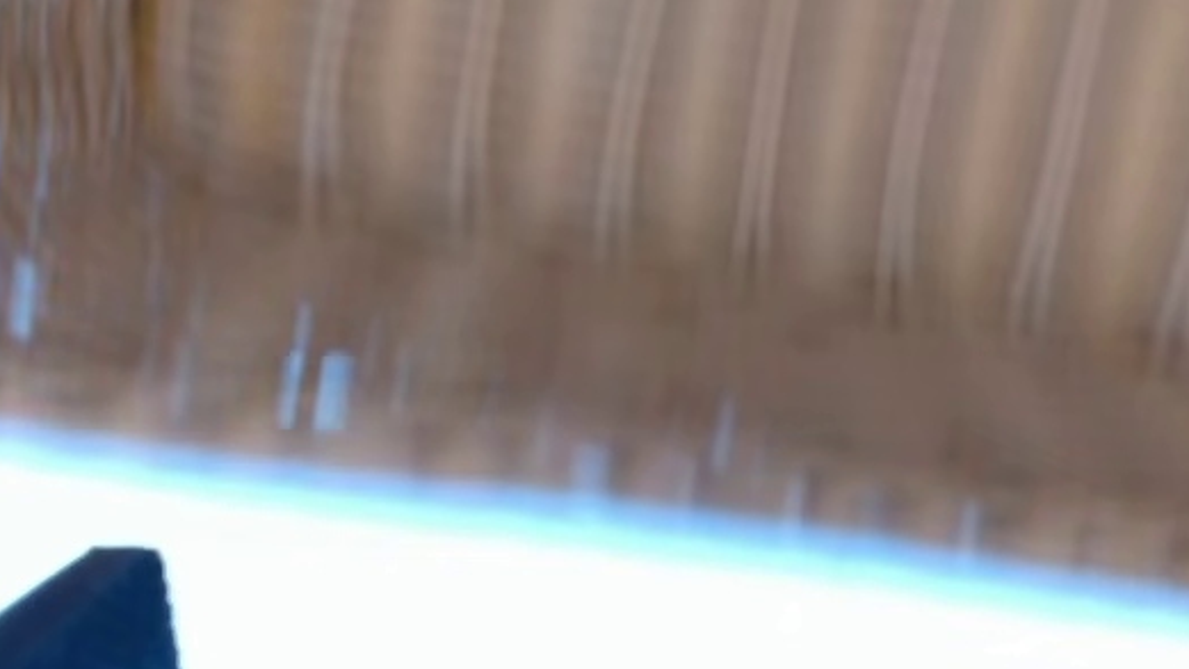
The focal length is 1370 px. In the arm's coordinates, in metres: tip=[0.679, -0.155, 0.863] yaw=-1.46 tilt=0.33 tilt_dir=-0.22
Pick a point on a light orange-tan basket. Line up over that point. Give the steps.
Light orange-tan basket: pixel (799, 110)
Where the gripper would land: (629, 439)
Error right in the picture ≈ 0.036 m
Error up in the picture ≈ 0.045 m
Picture right, in the arm's axes = (cos(yaw), sin(yaw)) = (cos(-1.46), sin(-1.46)) = (0.111, -0.994)
Picture up, in the arm's axes = (-sin(yaw), cos(yaw)) = (0.994, 0.111)
Move = error right * picture right + error up * picture up = 0.036 * (0.111, -0.994) + 0.045 * (0.994, 0.111) = (0.049, -0.031) m
New position = tip + move = (0.679, -0.155) + (0.049, -0.031) = (0.728, -0.186) m
Length of the move = sqrt(0.049^2 + (-0.031)^2) = 0.058 m
Already lined up (within 0.02 m)? 0.058 >= 0.02, so no
